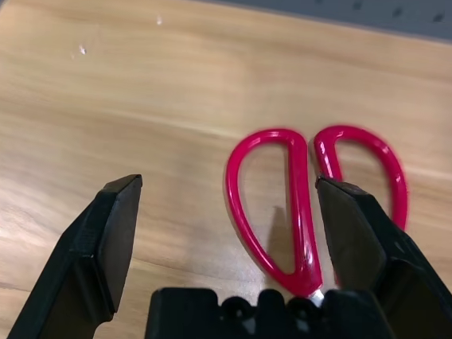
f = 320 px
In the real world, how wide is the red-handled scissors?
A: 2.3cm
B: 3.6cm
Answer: B
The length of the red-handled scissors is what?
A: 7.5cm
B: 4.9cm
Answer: A
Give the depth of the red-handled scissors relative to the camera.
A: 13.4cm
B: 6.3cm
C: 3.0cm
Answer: A
